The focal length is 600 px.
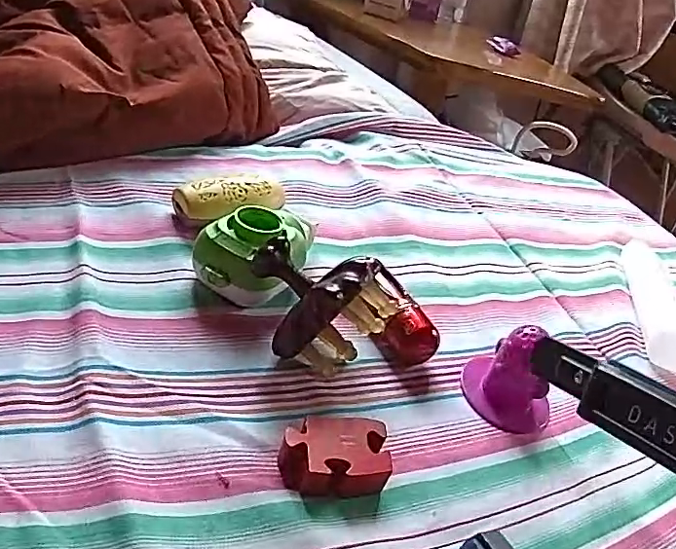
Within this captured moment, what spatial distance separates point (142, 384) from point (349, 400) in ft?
0.32

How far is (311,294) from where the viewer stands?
0.889 ft

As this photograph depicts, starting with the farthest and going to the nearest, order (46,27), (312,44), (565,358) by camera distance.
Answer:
1. (312,44)
2. (46,27)
3. (565,358)

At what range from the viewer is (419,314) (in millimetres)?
321

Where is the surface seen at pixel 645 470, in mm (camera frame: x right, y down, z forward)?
(184, 103, 303)

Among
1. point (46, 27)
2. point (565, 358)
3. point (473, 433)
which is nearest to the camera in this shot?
point (565, 358)

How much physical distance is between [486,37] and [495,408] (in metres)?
1.25

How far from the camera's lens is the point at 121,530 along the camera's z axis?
0.19m

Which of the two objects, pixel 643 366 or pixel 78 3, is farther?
pixel 78 3

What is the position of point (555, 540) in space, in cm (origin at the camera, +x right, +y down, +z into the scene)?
(10.6, 11.6, 24.5)

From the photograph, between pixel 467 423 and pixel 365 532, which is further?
pixel 467 423

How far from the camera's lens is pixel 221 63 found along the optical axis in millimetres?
482

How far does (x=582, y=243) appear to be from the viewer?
1.742 ft

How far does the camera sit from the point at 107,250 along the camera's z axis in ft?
1.06

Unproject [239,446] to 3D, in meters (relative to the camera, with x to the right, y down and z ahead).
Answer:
(-0.040, 0.072, 0.240)

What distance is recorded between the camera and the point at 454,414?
0.982ft

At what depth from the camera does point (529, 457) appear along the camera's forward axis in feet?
0.94

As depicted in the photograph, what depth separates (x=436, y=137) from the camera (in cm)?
63.4

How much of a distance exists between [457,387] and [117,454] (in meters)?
0.18

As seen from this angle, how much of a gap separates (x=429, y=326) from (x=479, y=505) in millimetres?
100

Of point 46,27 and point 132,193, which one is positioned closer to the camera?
point 132,193

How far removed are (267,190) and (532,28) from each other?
1.46 meters

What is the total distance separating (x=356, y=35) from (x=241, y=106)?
638 mm
